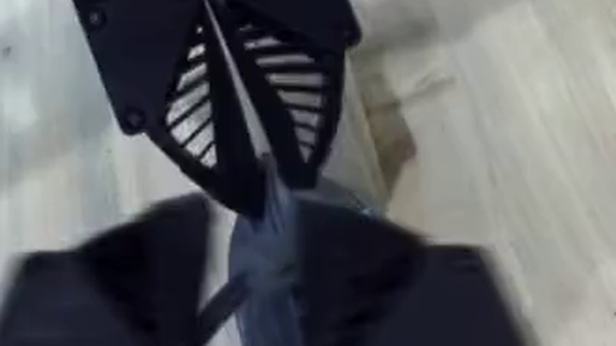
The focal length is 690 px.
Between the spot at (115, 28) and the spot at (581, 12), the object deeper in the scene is the spot at (581, 12).
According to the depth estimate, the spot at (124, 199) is 36.0 centimeters from the camera.
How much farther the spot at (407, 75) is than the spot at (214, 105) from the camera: 11.0 centimeters.
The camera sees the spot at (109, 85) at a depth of 22.0 centimeters.
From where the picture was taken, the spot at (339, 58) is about 22.9 centimeters away.
